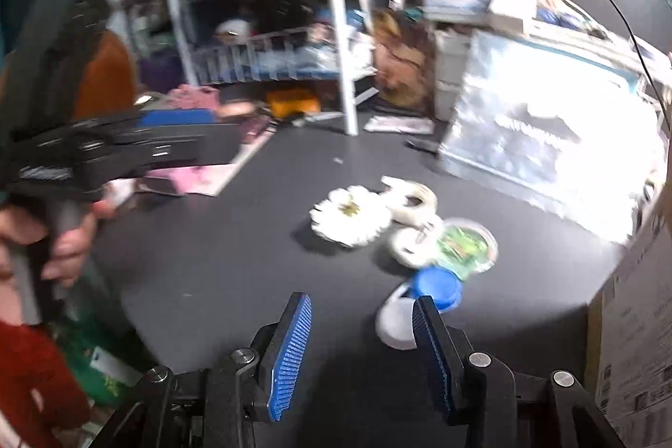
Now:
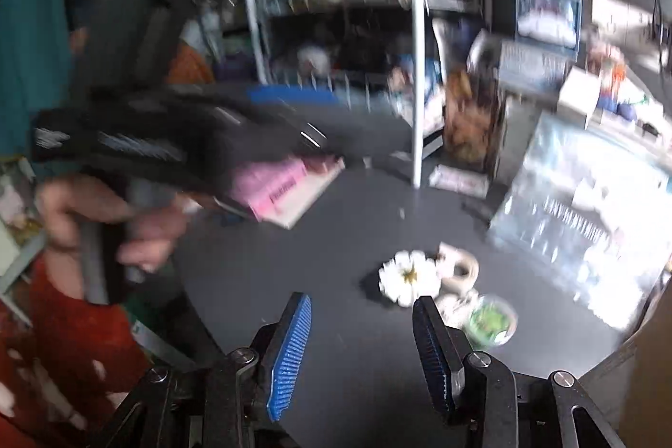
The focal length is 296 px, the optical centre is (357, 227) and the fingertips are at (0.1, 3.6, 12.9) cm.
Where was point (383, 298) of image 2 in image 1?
[321, 243]
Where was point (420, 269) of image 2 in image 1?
[362, 201]
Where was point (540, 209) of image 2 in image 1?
[493, 126]
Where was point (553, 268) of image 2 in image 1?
[523, 185]
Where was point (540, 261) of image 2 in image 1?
[506, 181]
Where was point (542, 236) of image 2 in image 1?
[502, 156]
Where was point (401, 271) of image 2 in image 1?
[338, 206]
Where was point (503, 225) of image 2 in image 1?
[454, 150]
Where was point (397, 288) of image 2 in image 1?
[336, 227]
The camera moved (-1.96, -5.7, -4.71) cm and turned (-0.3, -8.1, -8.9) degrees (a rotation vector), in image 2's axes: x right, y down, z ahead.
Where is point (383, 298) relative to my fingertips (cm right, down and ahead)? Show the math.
Match in image 1: (321, 243)
Lens distortion: small
With the camera's turn undone = (321, 243) rotated by (0.3, 8.1, 8.9) degrees = (361, 239)
Shift in y = 239 - 298 = -59 px
Pixels from centre = 239 - 227 = 12 px
Depth = (focal length * move down - pixels from centre * move ahead) / shift = (296 * (-5.7) - 12 * (-4.71)) / (-59) = (-1687.2 - (-56.52)) / (-59) = -1630.68 / (-59) = 27.6 cm
Right of the camera: about 2.5 cm
Down from the camera: about 6.8 cm
From the fingertips = (right, down, depth) - fingertips = (2.5, 6.8, 27.6) - (0.1, 3.6, 12.9) = (2.4, 3.2, 14.7) cm
Would the fingertips close on that exact spot? no
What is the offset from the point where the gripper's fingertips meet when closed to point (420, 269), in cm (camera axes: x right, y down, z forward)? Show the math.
Match in image 1: (362, 201)
Lens distortion: small
With the camera's turn undone = (362, 201) rotated by (0.3, 8.1, 8.9) degrees = (408, 203)
Shift in y = 203 - 269 = -66 px
Pixels from centre = 203 - 227 = -24 px
Depth = (focal length * move down - pixels from centre * move ahead) / shift = (296 * (-5.7) - (-24) * (-4.71)) / (-66) = (-1687.2 - 113.04) / (-66) = -1800.24 / (-66) = 27.3 cm
Right of the camera: about 6.0 cm
Down from the camera: about 4.0 cm
From the fingertips = (right, down, depth) - fingertips = (6.0, 4.0, 27.3) - (0.1, 3.6, 12.9) = (5.9, 0.4, 14.4) cm
Would the fingertips close on that exact spot? no
